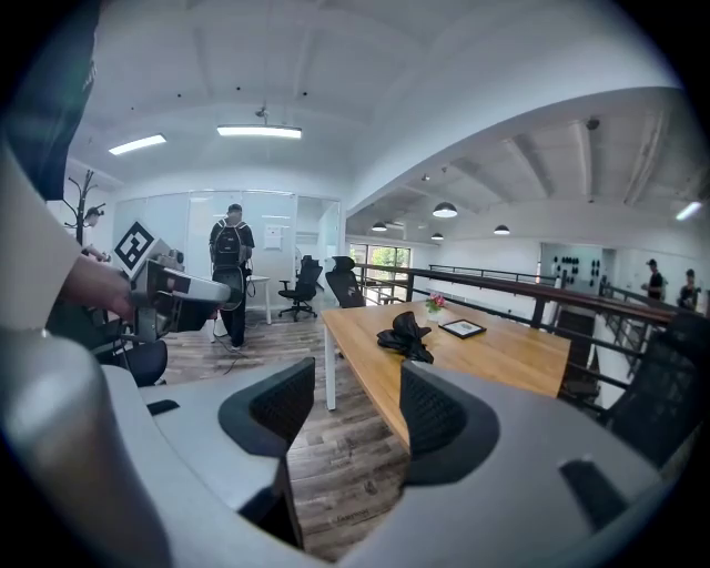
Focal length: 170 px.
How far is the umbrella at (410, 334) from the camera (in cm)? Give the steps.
True size ≈ 11.8 cm
Endpoints: (402, 355), (416, 322)
Apparent size = √((416 − 402)² + (355 − 322)²) = 36 px
Distance from the camera = focal length × true size / apparent size = 170 × 11.8 / 36 = 55.7 cm
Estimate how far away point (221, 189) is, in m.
2.458
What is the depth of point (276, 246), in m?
3.098
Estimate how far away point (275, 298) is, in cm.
316.0
